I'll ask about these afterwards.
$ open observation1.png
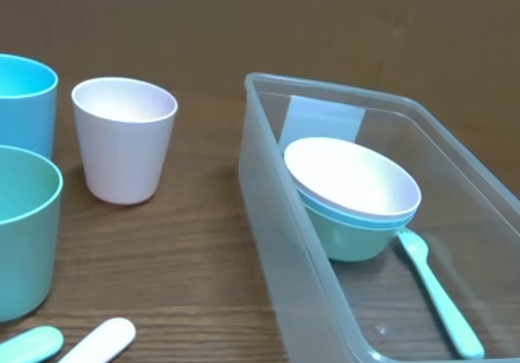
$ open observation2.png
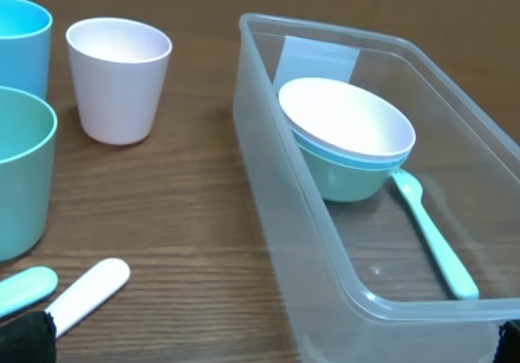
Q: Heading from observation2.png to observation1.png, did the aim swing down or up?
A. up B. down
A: A. up
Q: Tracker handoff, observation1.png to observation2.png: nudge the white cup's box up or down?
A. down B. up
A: B. up
